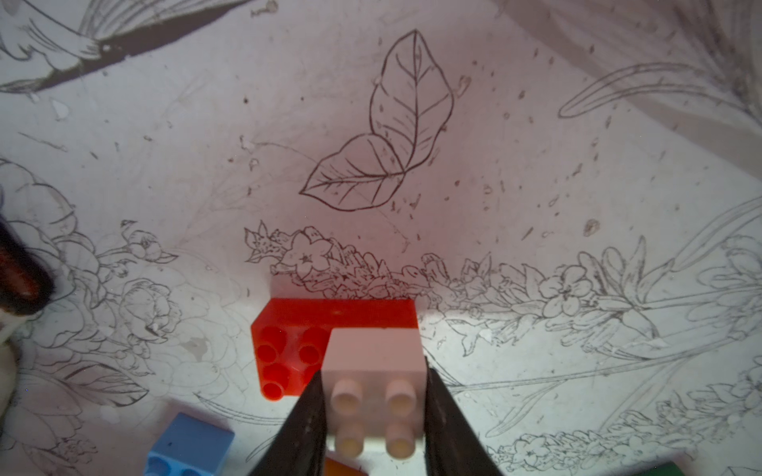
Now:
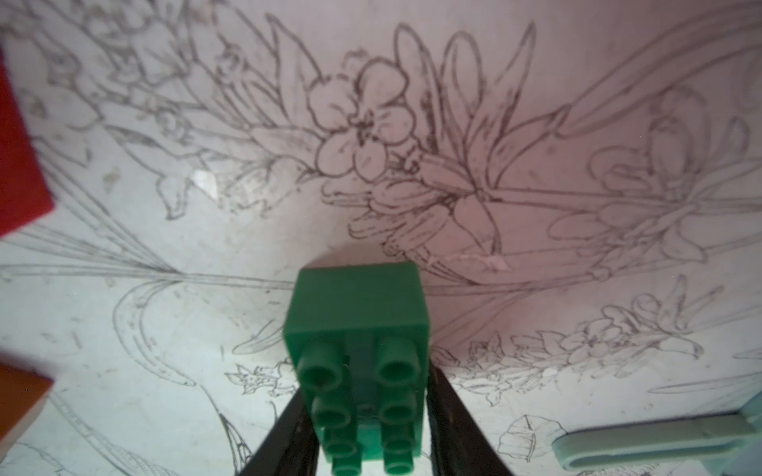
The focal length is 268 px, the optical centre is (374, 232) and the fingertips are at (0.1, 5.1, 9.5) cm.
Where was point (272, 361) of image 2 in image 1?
[511, 440]
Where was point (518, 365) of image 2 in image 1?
[702, 416]
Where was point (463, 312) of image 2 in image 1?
[644, 380]
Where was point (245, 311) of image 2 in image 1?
[497, 404]
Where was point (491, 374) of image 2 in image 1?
[682, 428]
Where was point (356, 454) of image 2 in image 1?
out of view
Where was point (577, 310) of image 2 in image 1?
[733, 364]
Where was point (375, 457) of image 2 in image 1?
out of view
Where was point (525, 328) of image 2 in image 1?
[696, 385]
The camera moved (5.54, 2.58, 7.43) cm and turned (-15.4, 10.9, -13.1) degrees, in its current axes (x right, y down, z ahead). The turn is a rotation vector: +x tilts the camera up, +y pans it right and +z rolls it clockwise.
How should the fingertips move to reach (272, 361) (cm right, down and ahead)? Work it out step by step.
Same point in image 1: (511, 440)
Lens distortion: small
Without the rotation = (511, 440) rotated by (15.4, -10.9, 13.1) degrees = (405, 350)
Disparity in x = 405 - 272 = 133 px
Pixels from centre = 405 - 374 = 31 px
Depth = (focal length * move right - pixels from centre * move ahead) / disparity = (268 * 5.54 - 31 * 7.43) / 133 = (1484.72 - 230.33) / 133 = 1254.39 / 133 = 9.4 cm
Right of the camera ≈ -3.6 cm
Down from the camera ≈ 4.2 cm
From the fingertips = (right, down, depth) - fingertips = (-3.6, 4.2, 9.4) - (0.1, 5.1, 9.5) = (-3.7, -0.9, -0.1) cm
Is that point where the fingertips would close? maybe
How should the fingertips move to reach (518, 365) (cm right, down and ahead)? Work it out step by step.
Same point in image 1: (702, 416)
Lens distortion: small, but non-square pixels can throw off triangulation
Depth by eye ≈ 9.7 cm
Right of the camera ≈ 5.2 cm
Down from the camera ≈ 4.5 cm
From the fingertips = (right, down, depth) - fingertips = (5.2, 4.5, 9.7) - (0.1, 5.1, 9.5) = (5.1, -0.6, 0.2) cm
Is that point where the fingertips would close? no
